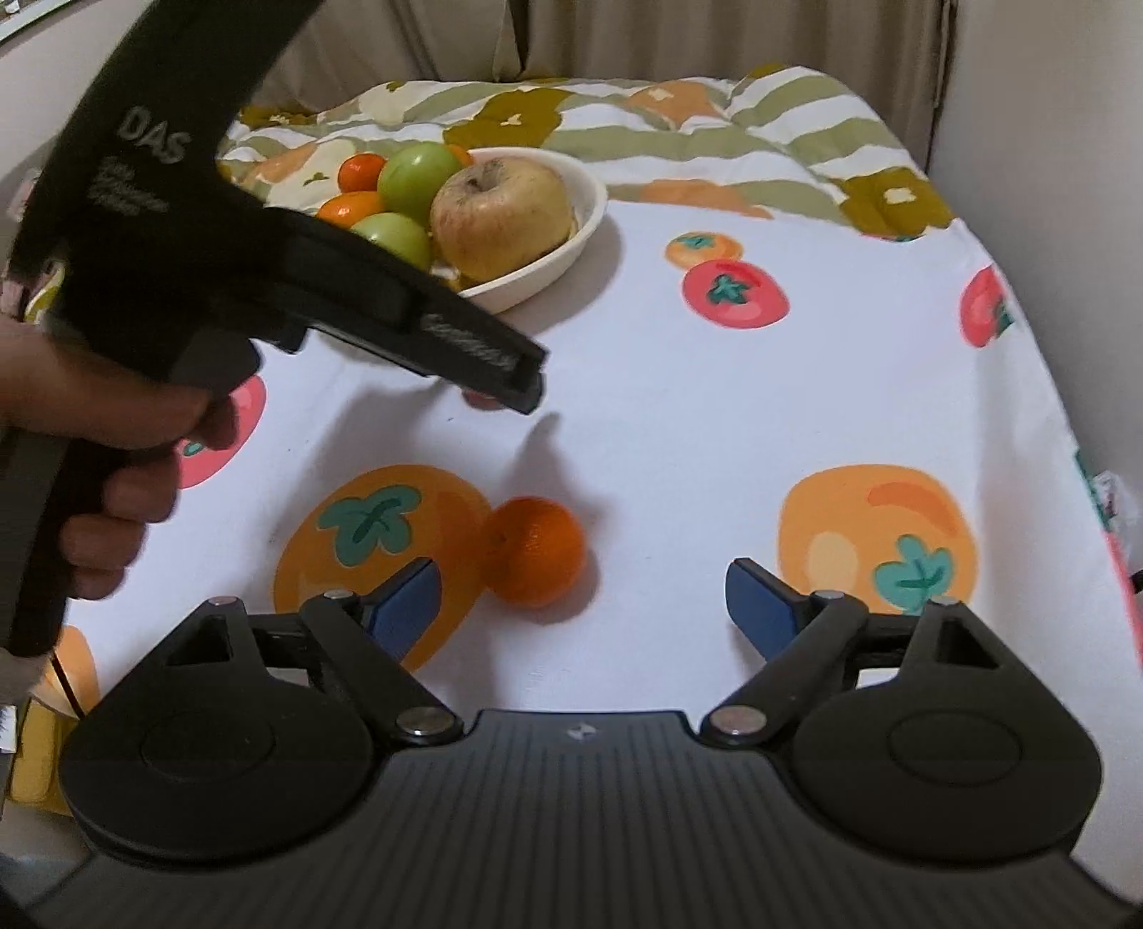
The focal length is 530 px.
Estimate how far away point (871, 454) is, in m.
0.202
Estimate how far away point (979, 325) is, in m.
0.228
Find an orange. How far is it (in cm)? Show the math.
Pixel: (536, 562)
Edge pixels: (534, 609), (536, 497)
Span in the image = √((536 - 534)² + (609 - 497)²) = 112 px
Actual span ≈ 3.6 cm
Distance from the camera = focal length × actual span / span in the image = 530 × 3.6 / 112 = 17.0 cm
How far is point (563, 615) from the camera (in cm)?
17.5
